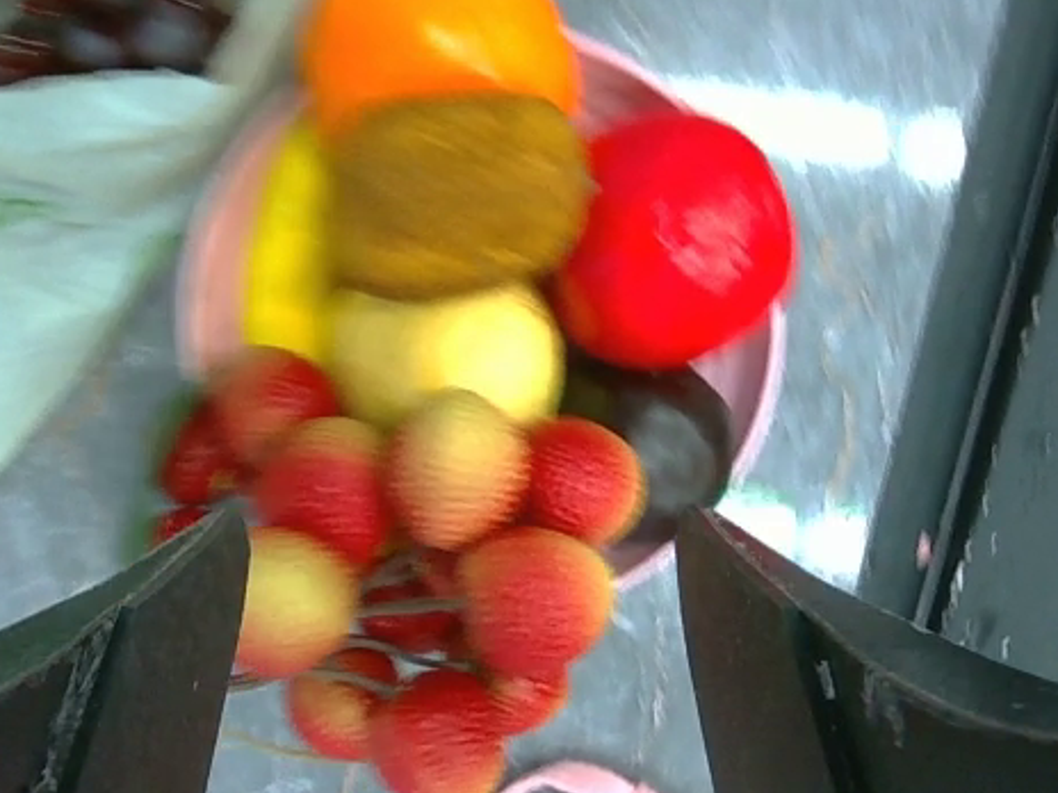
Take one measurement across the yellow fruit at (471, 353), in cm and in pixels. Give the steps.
Real size ≈ 7.0 cm
Opposite edges: (329, 356), (561, 352)
Size in the image = √((561 − 329)² + (356 − 352)²) = 232 px
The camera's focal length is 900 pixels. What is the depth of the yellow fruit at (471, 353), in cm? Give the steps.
Depth = focal length × real size / size in the image = 900 × 7.0 / 232 = 27.2 cm
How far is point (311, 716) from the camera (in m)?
0.257
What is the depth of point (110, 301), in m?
0.300
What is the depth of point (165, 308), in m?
0.329
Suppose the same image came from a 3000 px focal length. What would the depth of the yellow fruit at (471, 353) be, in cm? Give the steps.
Depth = focal length × real size / size in the image = 3000 × 7.0 / 232 = 90.5 cm
